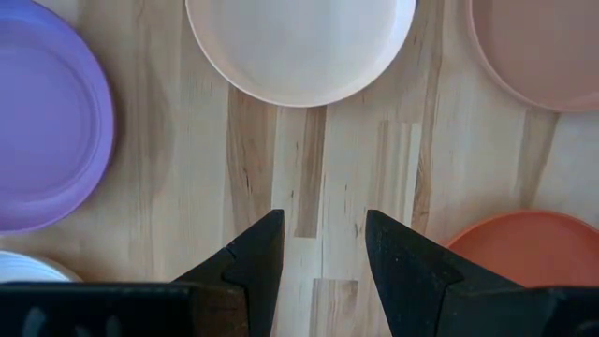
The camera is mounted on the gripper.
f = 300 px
Along the gripper's pointing direction, the pale pink plate at (299, 47) lies ahead of the fingertips by 19.0 centimeters.
The horizontal offset in the image from the tool tip to the pale pink plate at (299, 47) is 1.2 centimeters left.
On the wrist cam picture, the pale pink plate at (299, 47) is away from where the fingers aim, vertically, by 6.7 centimeters up.
